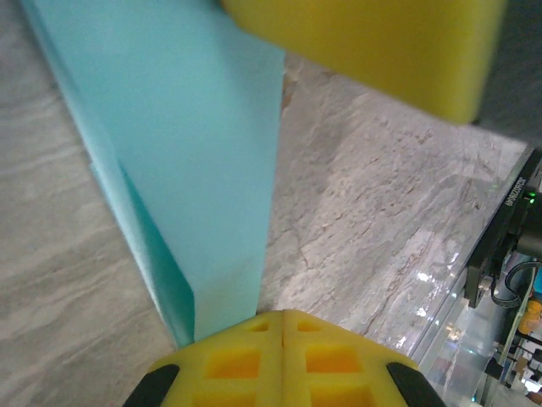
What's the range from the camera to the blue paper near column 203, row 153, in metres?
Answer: 0.064
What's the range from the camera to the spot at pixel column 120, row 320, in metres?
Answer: 0.062
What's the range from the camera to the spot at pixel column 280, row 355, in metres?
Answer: 0.066
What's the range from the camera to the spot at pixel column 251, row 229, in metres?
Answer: 0.079
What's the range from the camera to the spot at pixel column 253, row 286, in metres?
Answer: 0.084
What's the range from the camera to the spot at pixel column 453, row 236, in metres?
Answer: 0.212
